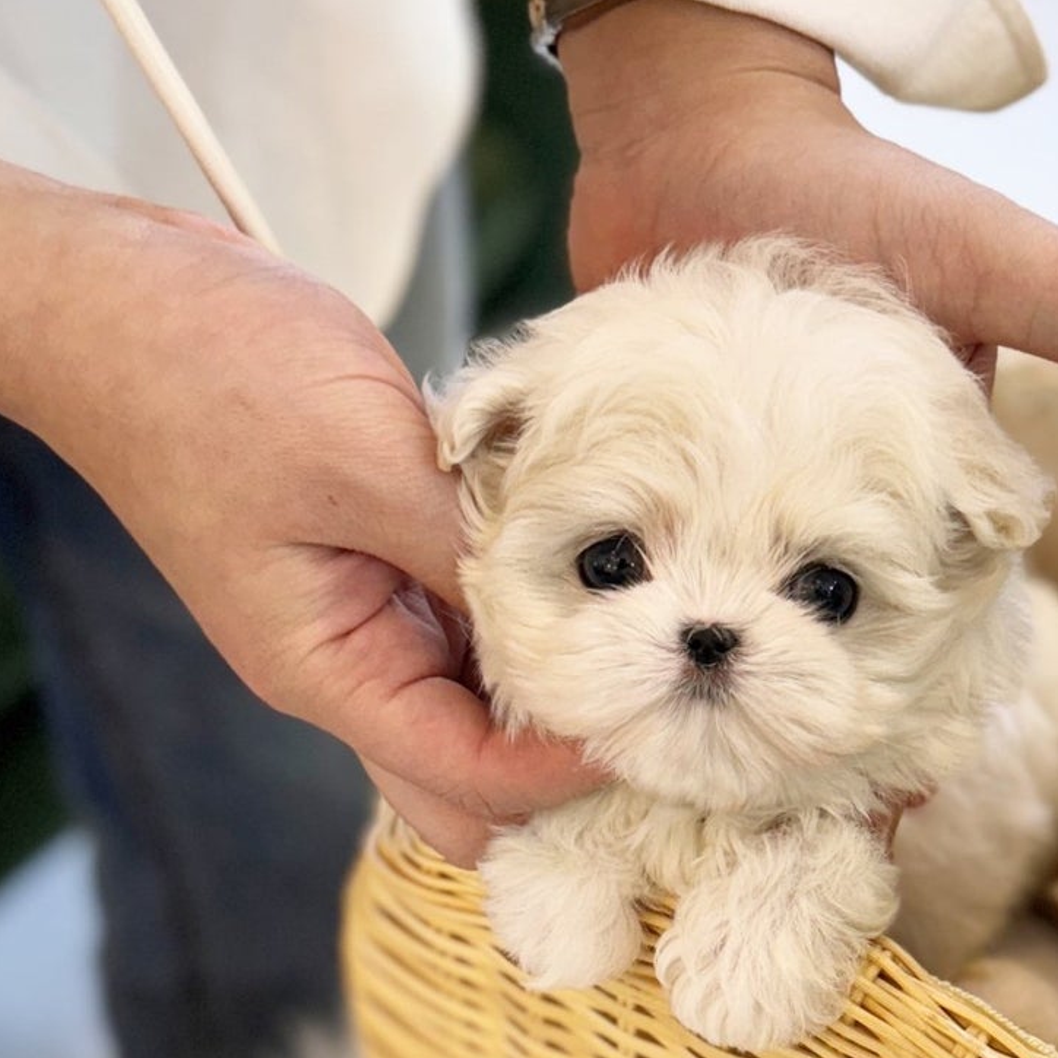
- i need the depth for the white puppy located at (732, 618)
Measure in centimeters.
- Approximately 45.5 centimeters.
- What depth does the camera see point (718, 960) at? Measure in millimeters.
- That's 464 millimeters.
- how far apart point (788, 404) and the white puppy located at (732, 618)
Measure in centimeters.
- Approximately 3.5 centimeters.
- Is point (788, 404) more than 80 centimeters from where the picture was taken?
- no
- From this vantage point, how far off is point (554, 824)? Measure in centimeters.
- Approximately 49.2 centimeters.
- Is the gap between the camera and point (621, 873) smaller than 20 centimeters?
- no
